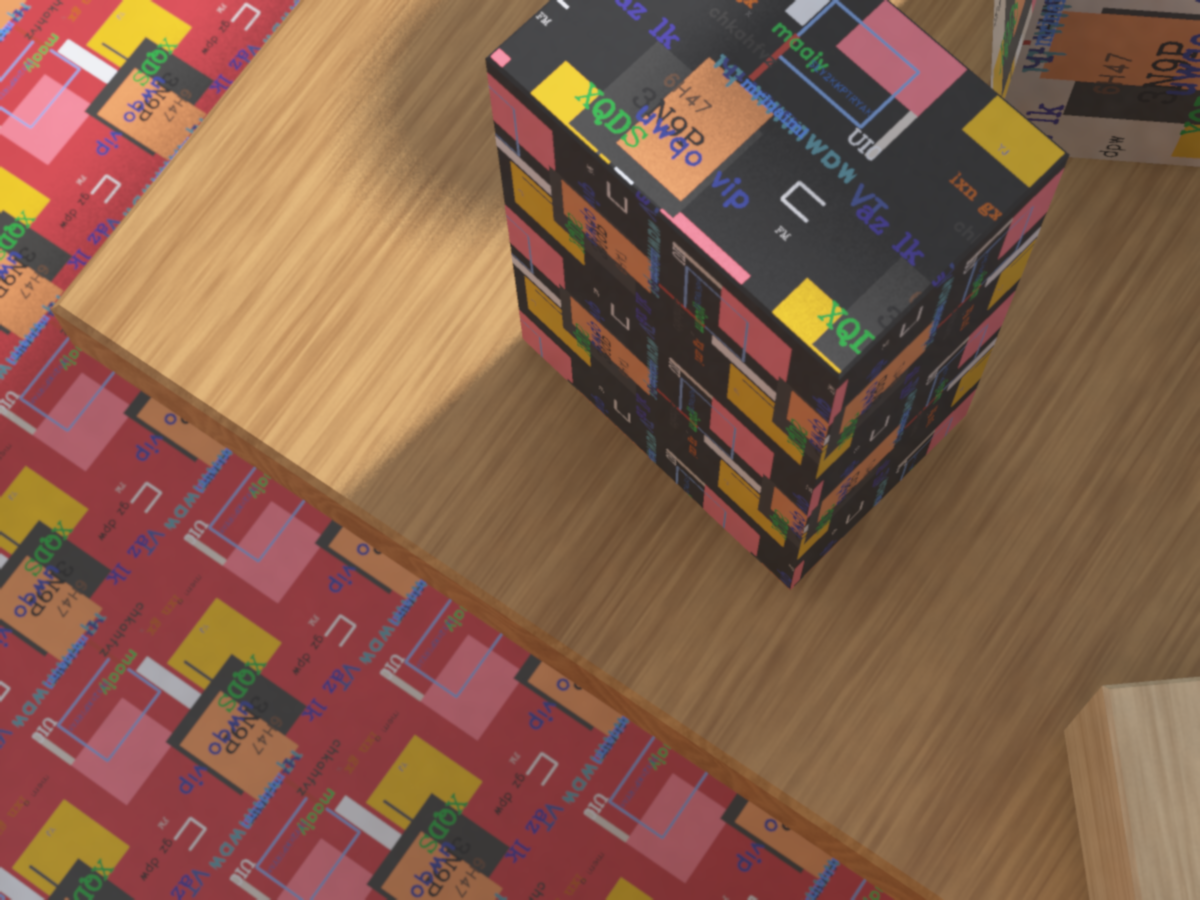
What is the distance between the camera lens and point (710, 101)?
465 millimetres

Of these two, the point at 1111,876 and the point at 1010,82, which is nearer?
the point at 1111,876

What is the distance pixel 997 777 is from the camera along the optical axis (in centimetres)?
58.2

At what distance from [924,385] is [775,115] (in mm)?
89

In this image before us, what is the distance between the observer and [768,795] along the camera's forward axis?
0.586 m

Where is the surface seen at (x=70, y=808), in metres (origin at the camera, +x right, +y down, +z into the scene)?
(-0.321, 0.217, 1.461)

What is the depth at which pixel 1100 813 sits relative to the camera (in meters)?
0.550

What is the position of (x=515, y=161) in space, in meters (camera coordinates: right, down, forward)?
(-0.018, -0.060, 0.505)

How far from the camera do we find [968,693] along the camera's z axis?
0.588 metres

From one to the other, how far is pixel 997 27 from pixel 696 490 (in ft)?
0.491

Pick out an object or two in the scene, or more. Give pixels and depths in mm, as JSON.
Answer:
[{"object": "box", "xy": [764, 242], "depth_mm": 456}]

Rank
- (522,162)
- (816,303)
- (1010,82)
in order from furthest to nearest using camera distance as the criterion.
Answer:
(1010,82) → (522,162) → (816,303)

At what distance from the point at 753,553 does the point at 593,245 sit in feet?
0.393

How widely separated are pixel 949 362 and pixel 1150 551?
10.1 cm

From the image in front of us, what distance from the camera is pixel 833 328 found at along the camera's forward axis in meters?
0.450

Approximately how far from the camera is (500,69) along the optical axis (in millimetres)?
469

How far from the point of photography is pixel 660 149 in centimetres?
46.2

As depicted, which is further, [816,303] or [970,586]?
[970,586]
